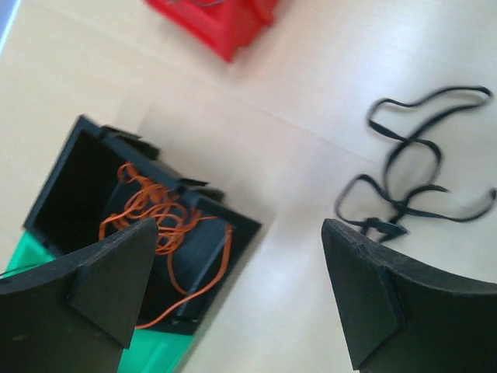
> How much approach distance remains between the fingertips and the black plastic bin seen at <81, 192> in centimetres?
about 10.5 cm
> By how much, and which way, is the black plastic bin seen at <81, 192> off to the side of the gripper in centimetres?
left by 16.0 cm
> How far does the red bin seen at <227, 25> sit from the gripper fingertips in centimetres?
about 17.9 cm
